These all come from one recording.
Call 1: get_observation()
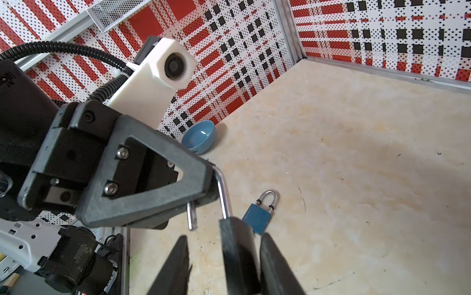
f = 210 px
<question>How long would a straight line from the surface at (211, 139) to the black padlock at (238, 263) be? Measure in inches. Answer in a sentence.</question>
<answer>That's roughly 20.6 inches.</answer>
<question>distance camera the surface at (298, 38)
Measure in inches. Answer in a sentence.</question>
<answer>The surface at (298, 38) sits about 28.8 inches away.</answer>
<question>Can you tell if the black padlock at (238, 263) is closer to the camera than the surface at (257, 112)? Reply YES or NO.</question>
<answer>YES.</answer>
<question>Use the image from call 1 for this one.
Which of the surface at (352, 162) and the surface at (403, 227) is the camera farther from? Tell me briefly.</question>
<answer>The surface at (352, 162), I'd say.</answer>
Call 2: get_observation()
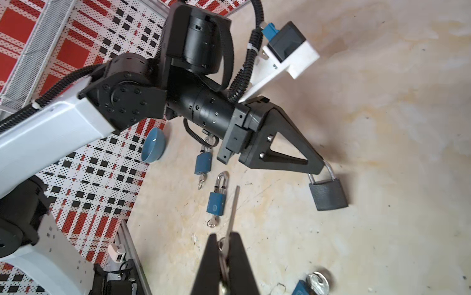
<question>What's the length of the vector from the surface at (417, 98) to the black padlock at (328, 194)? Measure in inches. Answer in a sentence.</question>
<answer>I'd say 4.9 inches.</answer>
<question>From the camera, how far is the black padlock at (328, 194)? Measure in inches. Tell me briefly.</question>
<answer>Looks like 9.5 inches.</answer>
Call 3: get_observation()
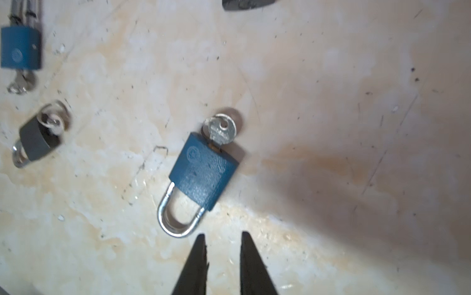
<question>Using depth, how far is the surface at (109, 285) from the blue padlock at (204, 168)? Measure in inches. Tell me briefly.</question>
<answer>Around 5.5 inches.</answer>
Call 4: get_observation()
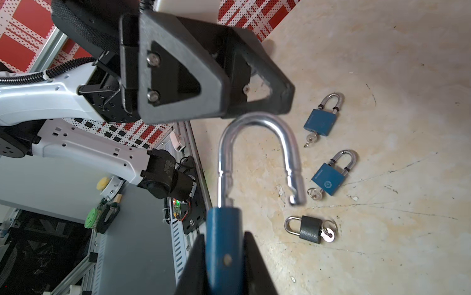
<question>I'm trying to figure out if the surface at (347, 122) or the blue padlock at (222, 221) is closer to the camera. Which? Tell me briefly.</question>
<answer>Looks like the blue padlock at (222, 221).</answer>
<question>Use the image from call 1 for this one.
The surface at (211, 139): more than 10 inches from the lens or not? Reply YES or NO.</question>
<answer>YES.</answer>
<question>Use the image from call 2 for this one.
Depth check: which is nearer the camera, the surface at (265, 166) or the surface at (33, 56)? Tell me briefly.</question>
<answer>The surface at (265, 166), it seems.</answer>
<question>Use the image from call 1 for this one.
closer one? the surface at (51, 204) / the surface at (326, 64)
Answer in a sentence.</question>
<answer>That would be the surface at (51, 204).</answer>
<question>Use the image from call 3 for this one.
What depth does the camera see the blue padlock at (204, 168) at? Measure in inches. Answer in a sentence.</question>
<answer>The depth is 5.3 inches.</answer>
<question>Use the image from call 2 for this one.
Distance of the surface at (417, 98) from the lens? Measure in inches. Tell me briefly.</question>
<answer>8.6 inches.</answer>
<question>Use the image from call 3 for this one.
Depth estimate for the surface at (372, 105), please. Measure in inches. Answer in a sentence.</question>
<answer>The camera is 4.8 inches from the surface at (372, 105).</answer>
